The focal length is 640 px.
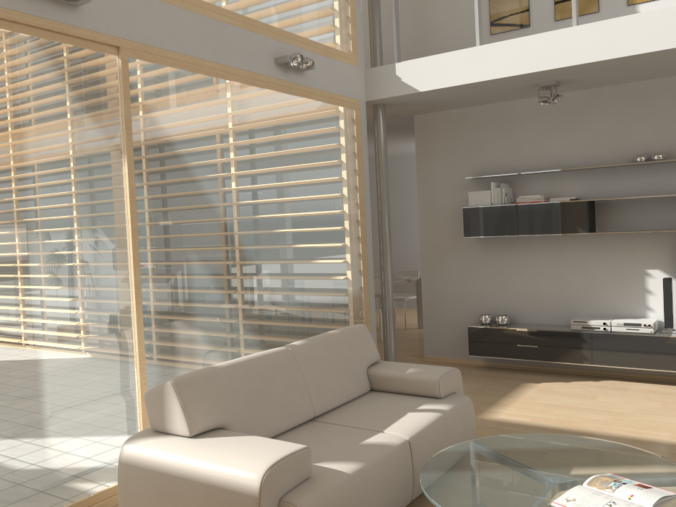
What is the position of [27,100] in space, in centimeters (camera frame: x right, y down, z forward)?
(-160, -79, 331)

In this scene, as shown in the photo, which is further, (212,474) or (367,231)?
(367,231)

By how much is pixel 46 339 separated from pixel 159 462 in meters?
0.99

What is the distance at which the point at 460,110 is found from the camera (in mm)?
6691

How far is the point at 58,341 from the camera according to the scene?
135 inches

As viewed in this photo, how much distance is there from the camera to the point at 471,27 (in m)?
6.56

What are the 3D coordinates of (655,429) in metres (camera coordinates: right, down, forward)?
(2.23, 1.24, 4.50)

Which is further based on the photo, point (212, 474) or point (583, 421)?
point (583, 421)

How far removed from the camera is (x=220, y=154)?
444cm

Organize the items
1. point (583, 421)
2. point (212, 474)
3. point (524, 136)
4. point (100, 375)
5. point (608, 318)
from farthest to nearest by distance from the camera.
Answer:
point (524, 136)
point (608, 318)
point (583, 421)
point (100, 375)
point (212, 474)

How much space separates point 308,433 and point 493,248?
373cm

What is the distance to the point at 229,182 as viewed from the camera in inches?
177

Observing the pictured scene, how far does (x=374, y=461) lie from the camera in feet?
10.1

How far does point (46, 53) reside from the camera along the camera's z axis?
3.40 metres

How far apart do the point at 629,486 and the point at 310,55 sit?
401 centimetres

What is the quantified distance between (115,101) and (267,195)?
4.63 ft

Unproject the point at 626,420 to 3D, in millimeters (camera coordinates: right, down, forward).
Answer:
(2124, 1230, 4720)

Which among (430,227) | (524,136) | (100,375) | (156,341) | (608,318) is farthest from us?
(430,227)

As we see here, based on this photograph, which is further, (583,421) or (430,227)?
(430,227)

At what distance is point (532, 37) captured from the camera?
5.15 m

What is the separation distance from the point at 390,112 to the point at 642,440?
13.0ft

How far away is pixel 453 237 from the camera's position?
6.82m

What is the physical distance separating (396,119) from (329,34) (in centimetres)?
183
